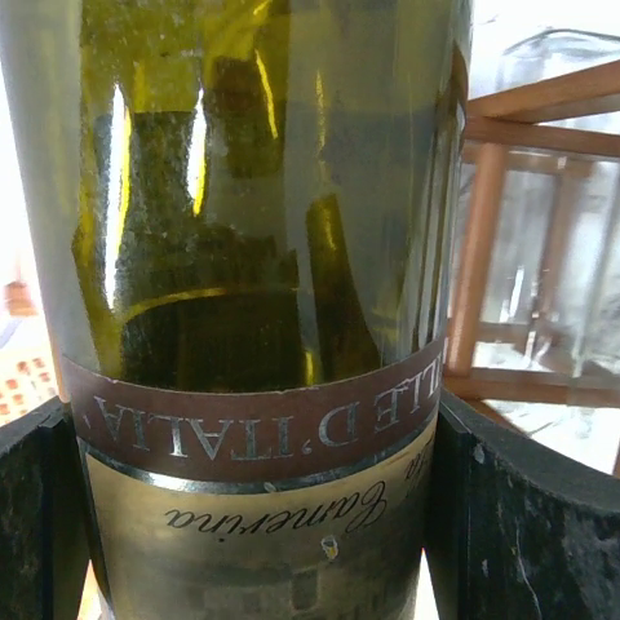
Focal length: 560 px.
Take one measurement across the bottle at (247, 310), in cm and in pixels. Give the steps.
Actual size ≈ 6.4 cm
Opposite edges: (47, 310), (444, 310)
Size in the image = 444 - 47 = 397 px
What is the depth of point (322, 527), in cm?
8.6
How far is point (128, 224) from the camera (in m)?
0.074
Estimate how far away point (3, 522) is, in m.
0.084
